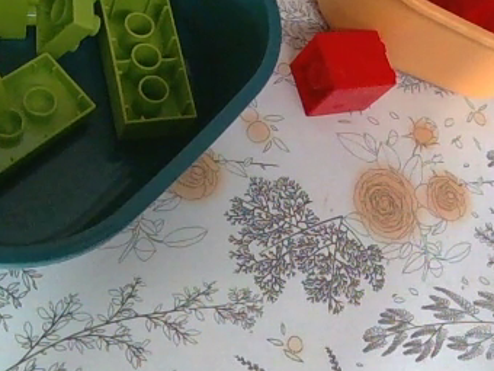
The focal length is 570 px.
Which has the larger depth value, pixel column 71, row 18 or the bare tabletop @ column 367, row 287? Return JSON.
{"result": "bare tabletop @ column 367, row 287"}
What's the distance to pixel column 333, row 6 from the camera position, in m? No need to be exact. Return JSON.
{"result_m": 0.30}
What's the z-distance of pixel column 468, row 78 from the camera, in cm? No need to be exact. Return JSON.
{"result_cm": 31}
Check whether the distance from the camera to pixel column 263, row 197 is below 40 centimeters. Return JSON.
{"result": true}
